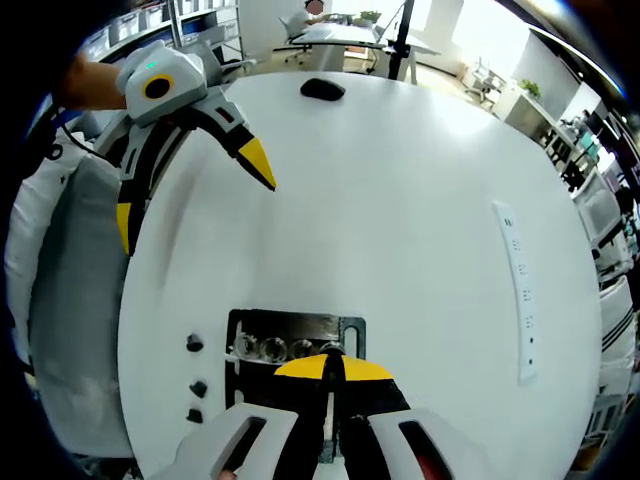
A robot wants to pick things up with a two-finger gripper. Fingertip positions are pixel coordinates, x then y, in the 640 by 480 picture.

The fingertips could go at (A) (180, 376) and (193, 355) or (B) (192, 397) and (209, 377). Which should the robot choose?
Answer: B

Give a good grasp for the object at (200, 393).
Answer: [[194, 397], [208, 378]]

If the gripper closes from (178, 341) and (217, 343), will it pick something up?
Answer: Yes

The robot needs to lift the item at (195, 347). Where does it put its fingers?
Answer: [[183, 340], [211, 343]]

